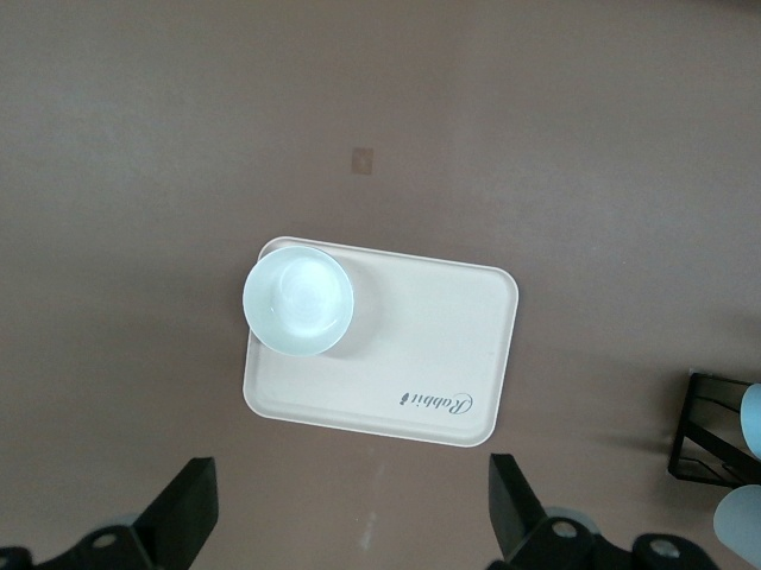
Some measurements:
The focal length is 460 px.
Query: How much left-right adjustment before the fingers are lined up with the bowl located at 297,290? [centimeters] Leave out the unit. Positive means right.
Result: -8.9
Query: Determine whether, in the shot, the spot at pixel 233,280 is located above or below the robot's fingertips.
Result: above
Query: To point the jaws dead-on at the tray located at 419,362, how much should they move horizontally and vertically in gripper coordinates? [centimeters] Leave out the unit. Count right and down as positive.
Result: [+5.1, +5.9]
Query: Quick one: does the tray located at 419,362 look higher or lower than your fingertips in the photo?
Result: higher
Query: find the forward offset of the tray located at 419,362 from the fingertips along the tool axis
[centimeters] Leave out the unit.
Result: 38.4
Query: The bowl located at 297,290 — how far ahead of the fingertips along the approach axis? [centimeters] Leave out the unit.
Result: 36.9
